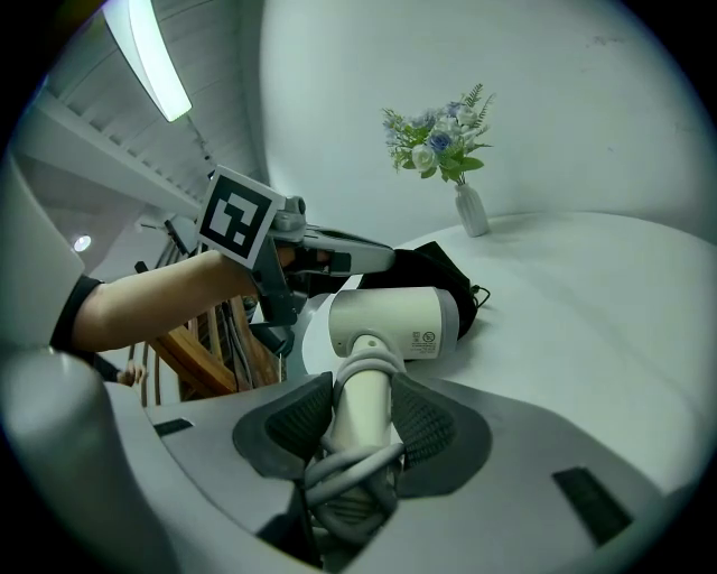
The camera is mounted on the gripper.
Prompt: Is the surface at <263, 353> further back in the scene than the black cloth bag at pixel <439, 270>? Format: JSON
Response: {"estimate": true}

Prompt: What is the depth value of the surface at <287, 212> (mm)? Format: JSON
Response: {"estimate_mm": 154}

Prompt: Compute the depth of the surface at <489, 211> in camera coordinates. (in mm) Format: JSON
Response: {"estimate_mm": 394}

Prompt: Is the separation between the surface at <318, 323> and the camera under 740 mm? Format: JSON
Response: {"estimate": true}

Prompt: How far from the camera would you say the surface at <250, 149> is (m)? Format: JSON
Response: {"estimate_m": 1.861}

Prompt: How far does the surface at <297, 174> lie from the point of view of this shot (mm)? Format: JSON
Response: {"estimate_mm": 1382}

